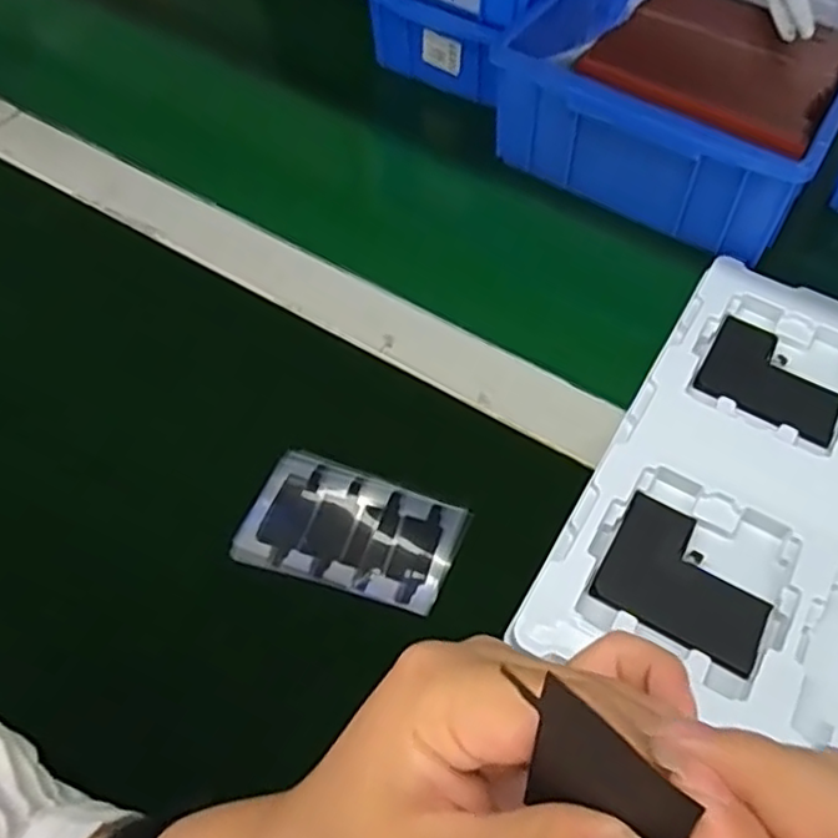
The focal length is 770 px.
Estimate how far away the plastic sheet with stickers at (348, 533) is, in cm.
37.1
